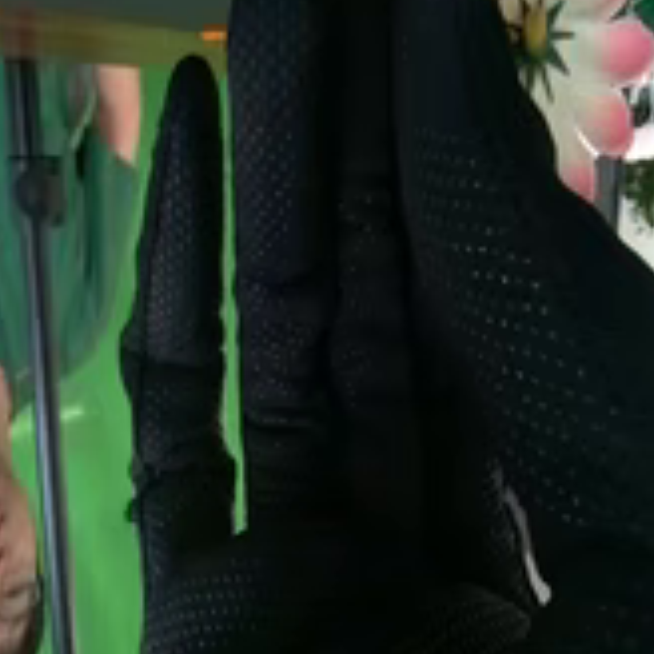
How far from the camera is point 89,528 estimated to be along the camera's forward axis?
1.27 metres

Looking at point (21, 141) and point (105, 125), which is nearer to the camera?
point (21, 141)

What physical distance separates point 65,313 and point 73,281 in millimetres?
34

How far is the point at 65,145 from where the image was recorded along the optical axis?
0.73 meters

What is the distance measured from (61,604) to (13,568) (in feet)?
1.28

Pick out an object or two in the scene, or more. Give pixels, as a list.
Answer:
- pink flower [556,29]

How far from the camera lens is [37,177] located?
33.9 centimetres

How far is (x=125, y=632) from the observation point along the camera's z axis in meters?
1.37

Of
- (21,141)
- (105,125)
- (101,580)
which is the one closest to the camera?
(21,141)

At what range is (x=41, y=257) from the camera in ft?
1.15

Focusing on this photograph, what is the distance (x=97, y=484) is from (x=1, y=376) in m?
0.62

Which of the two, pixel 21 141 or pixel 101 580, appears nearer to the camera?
pixel 21 141

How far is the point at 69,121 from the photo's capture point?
74.5 cm

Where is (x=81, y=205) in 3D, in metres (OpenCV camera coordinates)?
(-0.433, -0.121, 0.790)

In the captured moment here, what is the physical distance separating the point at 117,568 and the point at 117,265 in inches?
27.95

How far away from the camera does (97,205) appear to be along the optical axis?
0.80 metres

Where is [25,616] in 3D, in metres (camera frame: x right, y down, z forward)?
(-0.460, 0.249, 0.686)

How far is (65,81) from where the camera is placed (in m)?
0.73
